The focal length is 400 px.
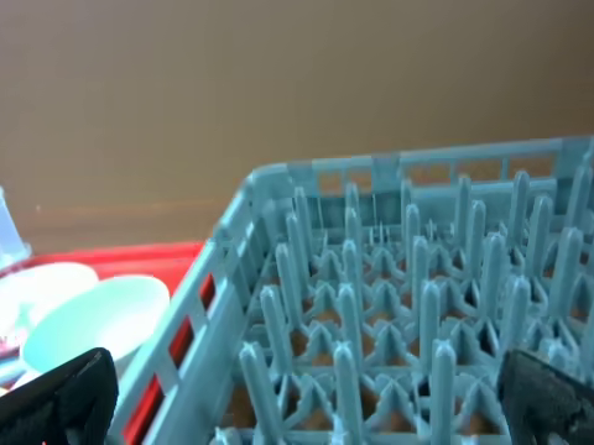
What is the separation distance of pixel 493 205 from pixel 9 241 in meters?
0.608

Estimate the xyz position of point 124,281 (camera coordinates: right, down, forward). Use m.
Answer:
(-0.167, 0.057, 0.393)

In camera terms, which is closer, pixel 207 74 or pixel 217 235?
pixel 217 235

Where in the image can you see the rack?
[448,308]

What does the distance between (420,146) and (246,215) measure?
30.7cm

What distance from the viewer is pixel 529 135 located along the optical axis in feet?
1.809

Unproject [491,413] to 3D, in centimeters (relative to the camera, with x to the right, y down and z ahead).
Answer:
(12.6, 12.3, 25.4)

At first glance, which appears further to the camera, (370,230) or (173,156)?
(173,156)

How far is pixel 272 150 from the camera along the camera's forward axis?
62.0 centimetres

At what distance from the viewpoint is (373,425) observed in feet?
0.852

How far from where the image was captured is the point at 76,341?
370mm

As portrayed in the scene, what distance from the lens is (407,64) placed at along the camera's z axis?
1.755 ft

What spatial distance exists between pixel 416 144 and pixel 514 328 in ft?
1.237

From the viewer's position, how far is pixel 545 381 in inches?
3.00

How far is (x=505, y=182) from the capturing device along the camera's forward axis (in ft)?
1.407

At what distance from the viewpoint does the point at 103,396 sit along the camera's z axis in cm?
9.0

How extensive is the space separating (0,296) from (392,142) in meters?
0.535

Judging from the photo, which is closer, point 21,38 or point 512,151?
point 512,151
